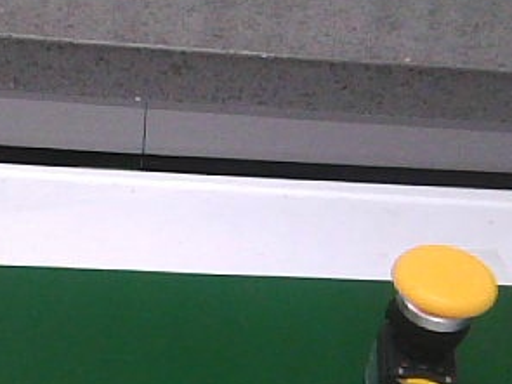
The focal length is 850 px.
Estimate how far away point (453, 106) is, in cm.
57.8
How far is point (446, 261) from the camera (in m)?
0.34
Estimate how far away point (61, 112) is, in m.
0.58
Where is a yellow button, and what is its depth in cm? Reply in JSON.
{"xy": [446, 282], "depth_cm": 32.9}
